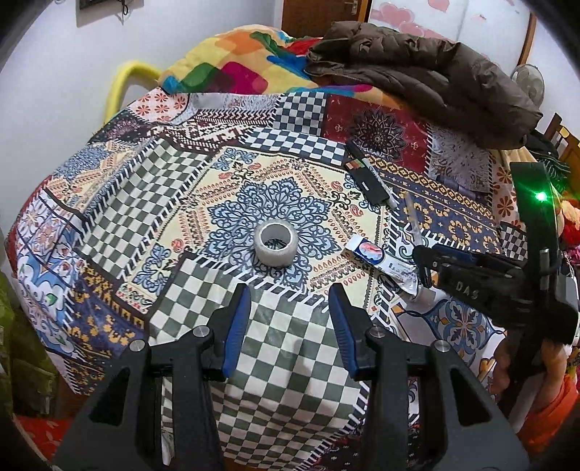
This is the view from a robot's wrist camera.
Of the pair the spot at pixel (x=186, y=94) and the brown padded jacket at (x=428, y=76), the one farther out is the spot at pixel (x=186, y=94).
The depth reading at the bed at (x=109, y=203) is 22 centimeters.
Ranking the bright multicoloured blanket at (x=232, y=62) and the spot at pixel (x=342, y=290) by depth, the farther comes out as the bright multicoloured blanket at (x=232, y=62).
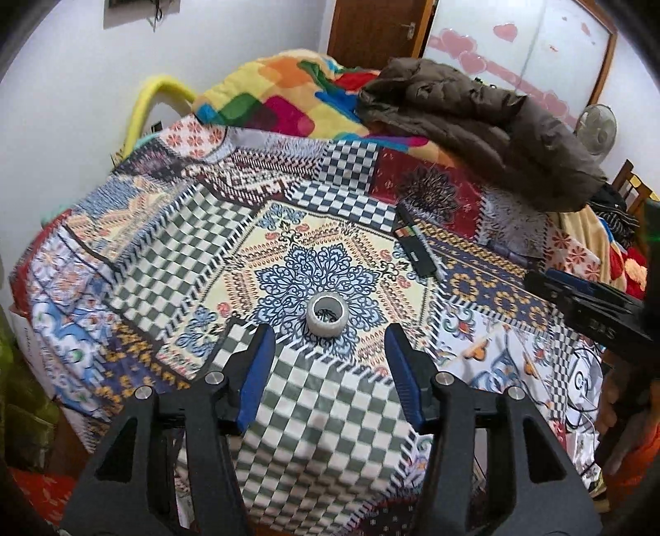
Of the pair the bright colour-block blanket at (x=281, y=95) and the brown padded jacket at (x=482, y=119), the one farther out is the bright colour-block blanket.
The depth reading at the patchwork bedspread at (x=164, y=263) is 25 centimeters.
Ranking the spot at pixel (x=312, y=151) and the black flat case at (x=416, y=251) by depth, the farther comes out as the spot at pixel (x=312, y=151).
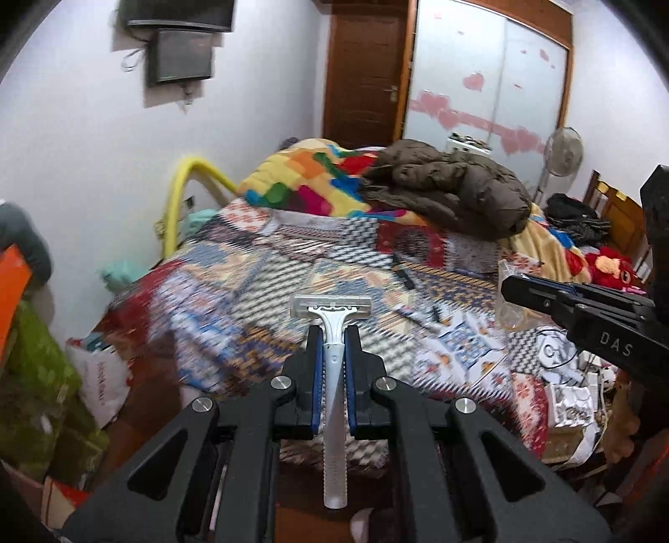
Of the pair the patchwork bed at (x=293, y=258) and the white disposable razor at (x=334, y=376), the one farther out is the patchwork bed.
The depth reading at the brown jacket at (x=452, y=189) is 63 centimeters.
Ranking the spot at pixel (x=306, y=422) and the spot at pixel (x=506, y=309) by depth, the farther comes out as the spot at pixel (x=506, y=309).
